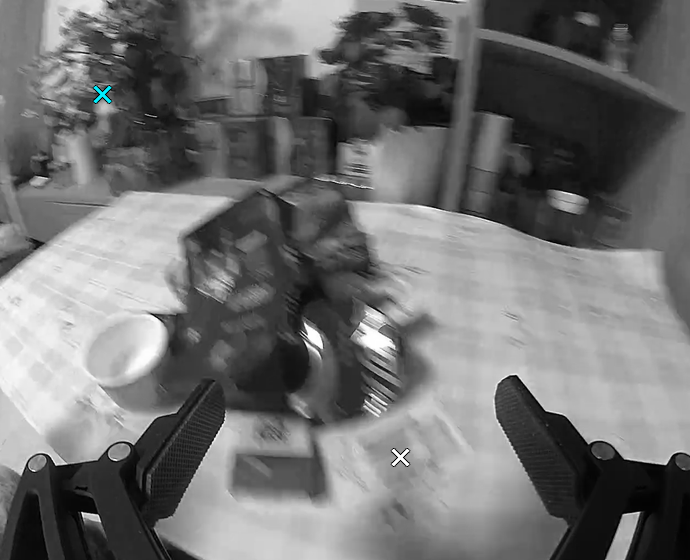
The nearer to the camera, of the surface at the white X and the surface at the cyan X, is the surface at the white X.
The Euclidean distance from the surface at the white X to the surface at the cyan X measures 54 inches.
